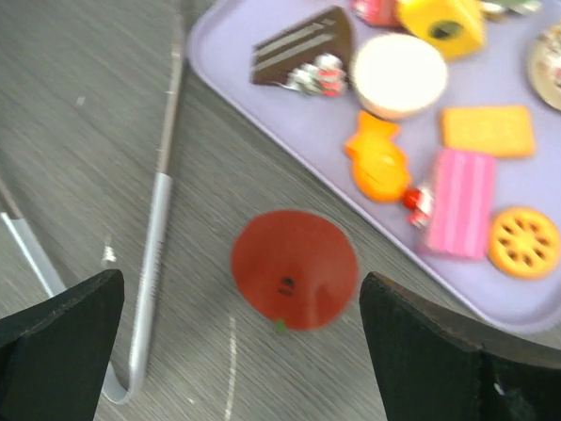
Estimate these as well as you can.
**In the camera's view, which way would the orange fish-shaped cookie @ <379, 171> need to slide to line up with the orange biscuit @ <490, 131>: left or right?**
right

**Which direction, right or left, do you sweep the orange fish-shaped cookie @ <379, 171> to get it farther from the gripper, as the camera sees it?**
right

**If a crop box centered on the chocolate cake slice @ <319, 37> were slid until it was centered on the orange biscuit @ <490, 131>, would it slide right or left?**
right

